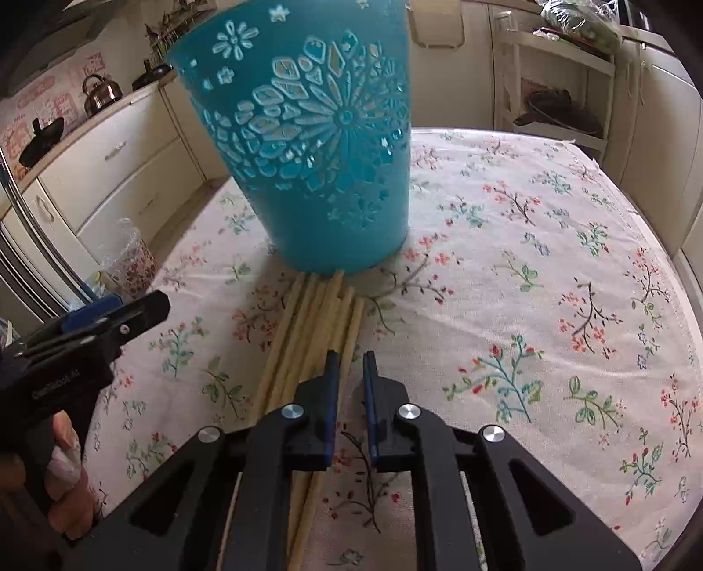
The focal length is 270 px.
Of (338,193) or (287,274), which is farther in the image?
(287,274)

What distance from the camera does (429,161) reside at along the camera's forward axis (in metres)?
0.249

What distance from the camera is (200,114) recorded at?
3.72 inches

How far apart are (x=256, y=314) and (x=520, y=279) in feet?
0.552

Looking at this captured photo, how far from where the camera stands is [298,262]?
6.75 inches

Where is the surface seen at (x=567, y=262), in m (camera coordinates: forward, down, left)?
(0.142, -0.021, -0.149)

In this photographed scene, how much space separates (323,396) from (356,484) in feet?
0.162

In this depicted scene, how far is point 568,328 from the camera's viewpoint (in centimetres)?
11.6

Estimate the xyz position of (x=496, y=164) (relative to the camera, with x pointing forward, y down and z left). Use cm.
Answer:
(23.0, -13.4, -15.2)

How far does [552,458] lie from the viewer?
3.10 inches

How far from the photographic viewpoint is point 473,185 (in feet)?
0.695

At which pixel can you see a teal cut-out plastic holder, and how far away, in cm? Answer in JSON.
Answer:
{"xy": [307, 145], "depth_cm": 9.9}

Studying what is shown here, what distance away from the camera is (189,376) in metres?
0.141

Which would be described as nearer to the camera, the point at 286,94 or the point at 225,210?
the point at 286,94

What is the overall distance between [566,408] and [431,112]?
1.057 m

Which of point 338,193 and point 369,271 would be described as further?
point 369,271

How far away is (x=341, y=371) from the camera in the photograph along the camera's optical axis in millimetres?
129

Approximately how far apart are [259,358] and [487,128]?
43.42 inches
